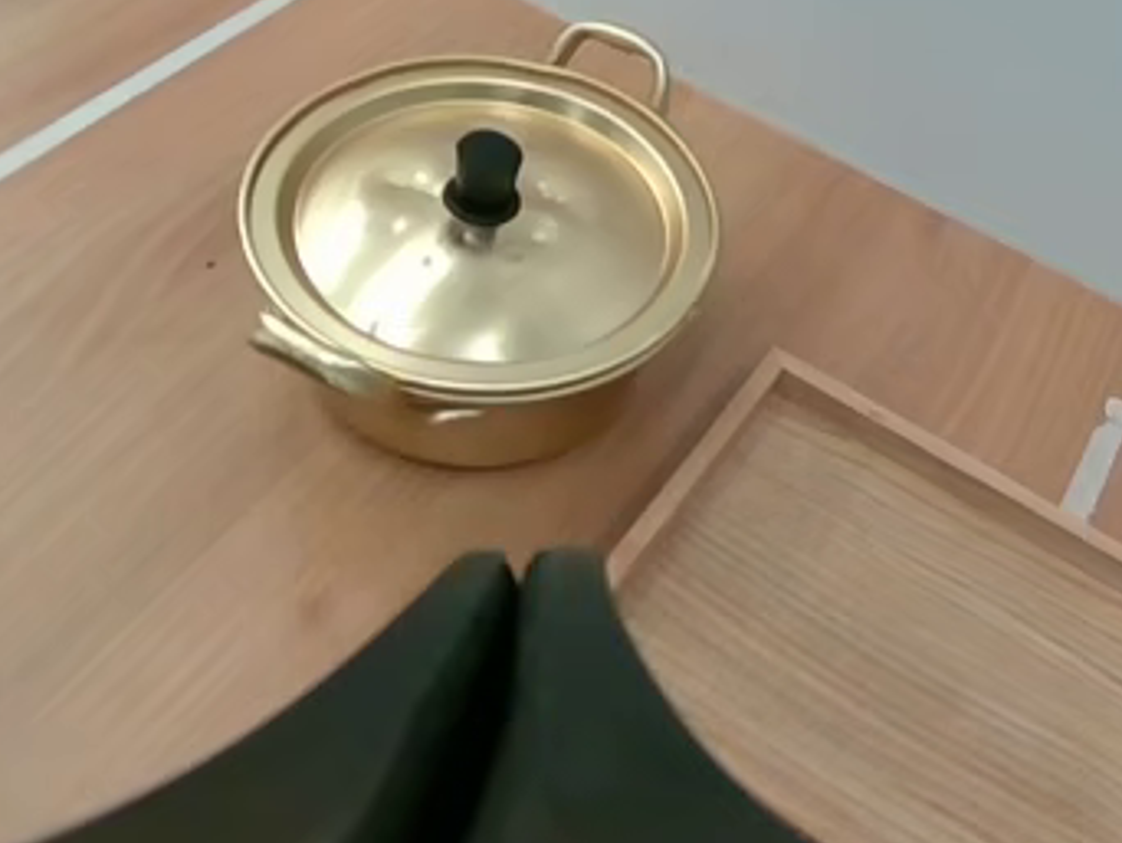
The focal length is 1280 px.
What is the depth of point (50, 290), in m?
0.490
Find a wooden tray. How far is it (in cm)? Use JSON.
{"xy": [1025, 680], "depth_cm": 43.0}
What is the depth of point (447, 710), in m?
0.084
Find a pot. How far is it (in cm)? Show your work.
Position in the image: (474, 287)
Edge pixels: (263, 305), (715, 208)
Apparent size = √((715 − 263)² + (305 − 208)²) = 462 px
True size ≈ 16.1 cm
Depth = focal length × true size / apparent size = 1280 × 16.1 / 462 = 44.6 cm
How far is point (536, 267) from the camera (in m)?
0.436
